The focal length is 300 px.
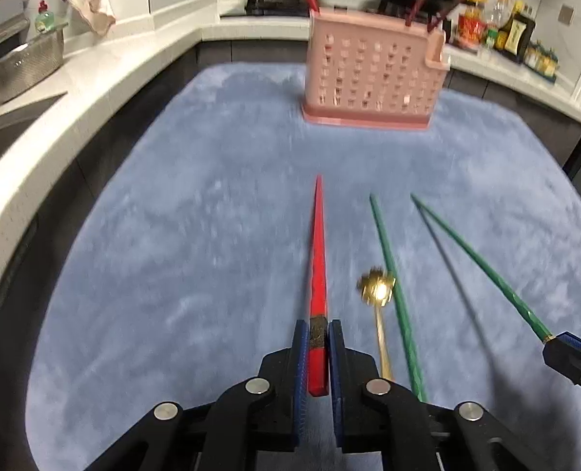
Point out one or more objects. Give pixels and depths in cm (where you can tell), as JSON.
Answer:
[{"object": "blue mat", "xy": [146, 275], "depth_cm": 23.0}, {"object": "stove", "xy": [272, 5], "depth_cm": 74.9}, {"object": "red chopstick", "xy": [317, 251]}, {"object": "steel colander", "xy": [20, 73]}, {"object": "pink utensil basket", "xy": [374, 76], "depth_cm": 32.4}]

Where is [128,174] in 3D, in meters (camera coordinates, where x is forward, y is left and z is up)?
(0.309, 0.190, 0.072)

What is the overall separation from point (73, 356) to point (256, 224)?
20.0 cm

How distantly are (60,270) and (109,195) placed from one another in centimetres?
12.2

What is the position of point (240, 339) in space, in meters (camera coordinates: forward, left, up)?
(0.200, 0.036, -0.073)

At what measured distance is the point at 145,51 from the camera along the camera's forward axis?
460 millimetres

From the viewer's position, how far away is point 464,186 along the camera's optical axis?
0.315 meters

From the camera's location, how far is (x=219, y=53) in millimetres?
670

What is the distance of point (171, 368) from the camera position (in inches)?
7.25

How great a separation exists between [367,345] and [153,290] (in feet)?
0.561

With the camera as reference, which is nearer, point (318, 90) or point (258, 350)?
point (258, 350)

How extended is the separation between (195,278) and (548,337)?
0.856 ft

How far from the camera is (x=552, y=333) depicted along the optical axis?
7.60 inches

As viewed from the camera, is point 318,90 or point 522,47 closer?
point 318,90

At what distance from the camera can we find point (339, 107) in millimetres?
362

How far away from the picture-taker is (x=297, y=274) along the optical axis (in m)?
0.235

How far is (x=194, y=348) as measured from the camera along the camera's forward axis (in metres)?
0.195

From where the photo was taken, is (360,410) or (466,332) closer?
(360,410)
